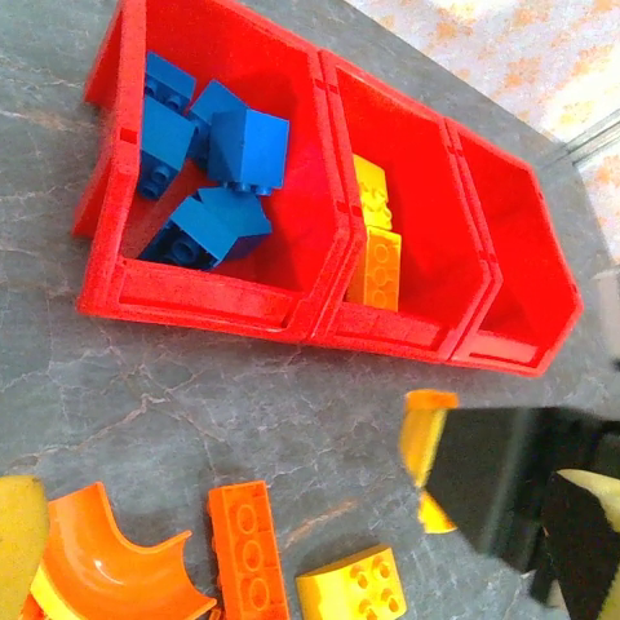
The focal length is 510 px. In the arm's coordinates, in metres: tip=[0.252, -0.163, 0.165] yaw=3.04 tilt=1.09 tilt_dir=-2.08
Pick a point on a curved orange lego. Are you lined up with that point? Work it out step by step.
Curved orange lego: pixel (103, 575)
Going straight down, the gripper lands at: (80, 544)
Gap right in the image ≈ 0.012 m
Gap up in the image ≈ -0.011 m
Image right, in the arm's axes = (cos(yaw), sin(yaw)) = (cos(3.04), sin(3.04)) = (-0.995, 0.101)
Image up, in the arm's axes = (-sin(yaw), cos(yaw)) = (-0.101, -0.995)
Move = gap right * image right + gap up * image up = 0.012 * (-0.995, 0.101) + (-0.011) * (-0.101, -0.995) = (-0.011, 0.012) m
New position = tip + move = (0.252, -0.163) + (-0.011, 0.012) = (0.241, -0.151) m
Length of the move = sqrt((-0.011)^2 + 0.012^2) = 0.016 m
Lined up (within 0.02 m)? 0.016 < 0.02, so yes
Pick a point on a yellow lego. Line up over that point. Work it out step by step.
Yellow lego: pixel (371, 175)
Going straight down, the gripper lands at: (80, 544)
Gap right in the image ≈ 0.157 m
Gap up in the image ≈ 0.251 m
Image right, in the arm's axes = (cos(yaw), sin(yaw)) = (cos(3.04), sin(3.04)) = (-0.995, 0.101)
Image up, in the arm's axes = (-sin(yaw), cos(yaw)) = (-0.101, -0.995)
Move = gap right * image right + gap up * image up = 0.157 * (-0.995, 0.101) + 0.251 * (-0.101, -0.995) = (-0.182, -0.234) m
New position = tip + move = (0.252, -0.163) + (-0.182, -0.234) = (0.070, -0.397) m
Length of the move = sqrt((-0.182)^2 + (-0.234)^2) = 0.296 m
Already lined up (within 0.02 m)? 0.296 >= 0.02, so no
